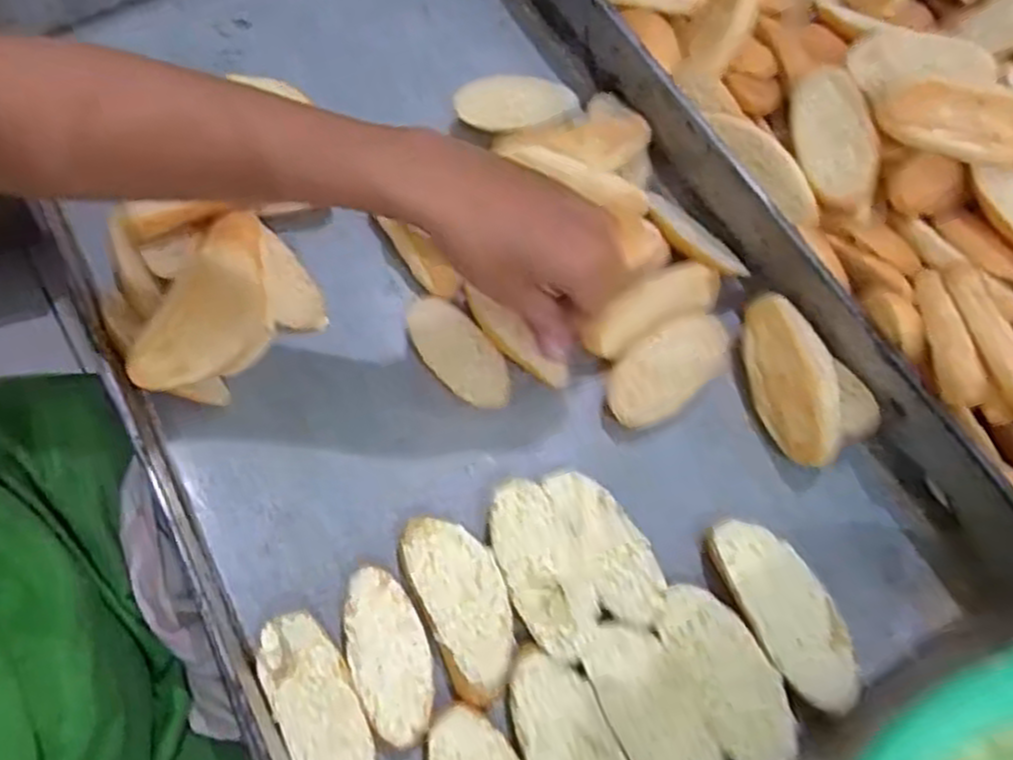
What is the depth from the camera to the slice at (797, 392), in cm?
42.6
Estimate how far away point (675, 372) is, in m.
0.430
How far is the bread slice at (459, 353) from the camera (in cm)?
43.5
